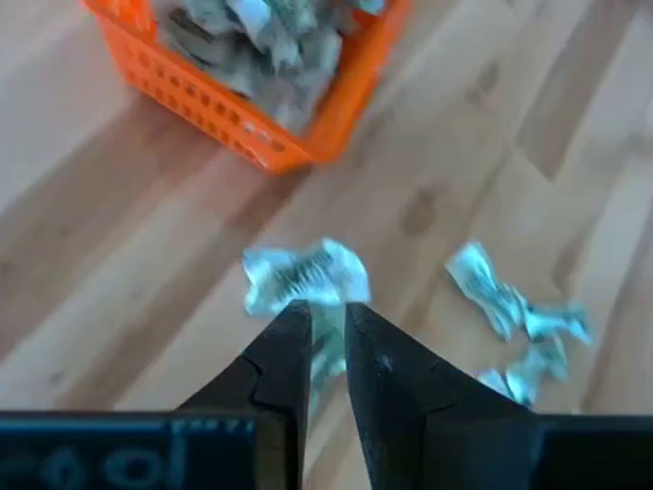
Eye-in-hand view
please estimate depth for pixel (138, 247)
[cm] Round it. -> 19cm.
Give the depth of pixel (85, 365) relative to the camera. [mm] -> 168mm.
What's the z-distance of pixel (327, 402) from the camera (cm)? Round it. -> 21cm.
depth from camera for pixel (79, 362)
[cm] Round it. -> 17cm.
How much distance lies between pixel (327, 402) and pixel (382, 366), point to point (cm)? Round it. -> 14cm.
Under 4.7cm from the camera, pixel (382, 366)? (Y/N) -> N.
